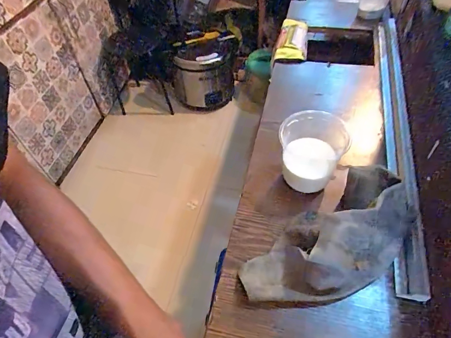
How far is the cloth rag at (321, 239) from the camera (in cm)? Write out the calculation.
Edge pixels: (249, 301), (394, 174)
Real span ≈ 22.4 cm
Span in the image = √((394 - 249)² + (301 - 174)²) = 193 px
Focal length ≈ 330 px
Depth = focal length · real span / span in the image = 330 · 22.4 / 193 = 38.3 cm
